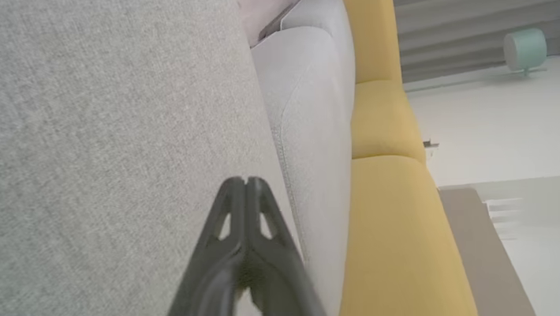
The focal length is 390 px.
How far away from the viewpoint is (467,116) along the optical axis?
106.39 inches

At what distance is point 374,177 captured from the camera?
1.60m

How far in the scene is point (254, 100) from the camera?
356 millimetres

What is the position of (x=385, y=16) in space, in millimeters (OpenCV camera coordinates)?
(712, -962, 2710)

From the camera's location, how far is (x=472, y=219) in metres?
1.73

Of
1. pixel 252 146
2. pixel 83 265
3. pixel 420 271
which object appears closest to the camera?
pixel 83 265

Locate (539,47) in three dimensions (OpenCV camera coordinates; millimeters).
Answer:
(1811, -773, 2847)

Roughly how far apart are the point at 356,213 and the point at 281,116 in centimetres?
80.8

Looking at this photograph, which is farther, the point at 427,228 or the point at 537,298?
the point at 537,298

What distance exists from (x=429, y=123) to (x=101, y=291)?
2829 millimetres

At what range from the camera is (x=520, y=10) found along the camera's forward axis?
3287 mm

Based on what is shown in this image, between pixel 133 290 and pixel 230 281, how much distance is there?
10.9 centimetres

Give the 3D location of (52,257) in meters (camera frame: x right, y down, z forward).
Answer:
(-0.079, 0.034, 0.126)

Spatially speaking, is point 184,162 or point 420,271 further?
point 420,271

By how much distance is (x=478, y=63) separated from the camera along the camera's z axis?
11.538ft

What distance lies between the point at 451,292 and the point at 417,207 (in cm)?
39.8

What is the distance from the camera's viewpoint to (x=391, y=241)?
1.21 metres

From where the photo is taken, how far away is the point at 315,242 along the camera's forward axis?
72.4cm

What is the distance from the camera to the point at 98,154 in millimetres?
150

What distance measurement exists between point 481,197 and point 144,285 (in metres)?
2.06

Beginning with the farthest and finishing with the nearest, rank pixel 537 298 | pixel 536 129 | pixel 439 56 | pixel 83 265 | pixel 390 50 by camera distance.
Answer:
pixel 439 56 > pixel 390 50 > pixel 536 129 > pixel 537 298 > pixel 83 265

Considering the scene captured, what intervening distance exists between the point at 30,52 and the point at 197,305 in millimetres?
113
